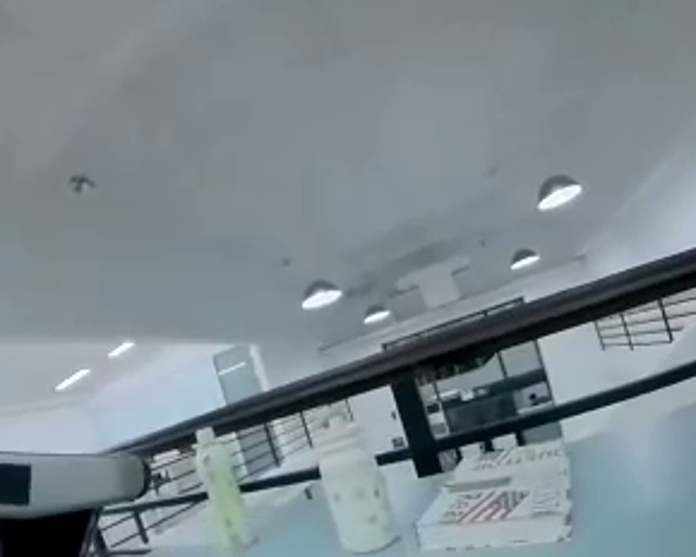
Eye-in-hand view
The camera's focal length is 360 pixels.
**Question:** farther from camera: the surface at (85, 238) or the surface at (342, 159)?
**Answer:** The surface at (342, 159)

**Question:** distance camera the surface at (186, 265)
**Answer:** ~14.8 feet

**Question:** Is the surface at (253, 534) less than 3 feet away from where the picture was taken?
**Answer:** Yep

